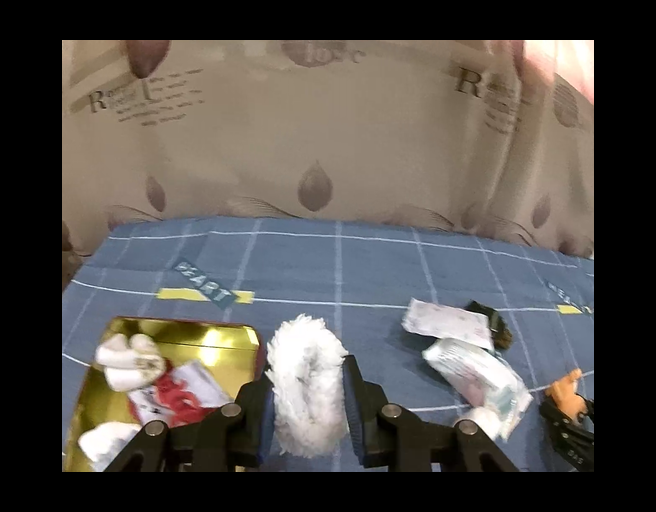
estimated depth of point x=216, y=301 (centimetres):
27.9
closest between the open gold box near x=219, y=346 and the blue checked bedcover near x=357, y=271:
open gold box
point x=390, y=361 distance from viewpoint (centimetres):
23.4
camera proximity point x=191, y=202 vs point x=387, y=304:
point x=387, y=304
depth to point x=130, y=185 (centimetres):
35.3
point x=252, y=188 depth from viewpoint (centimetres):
37.9
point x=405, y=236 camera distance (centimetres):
39.0
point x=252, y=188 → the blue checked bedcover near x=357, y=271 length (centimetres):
20.4
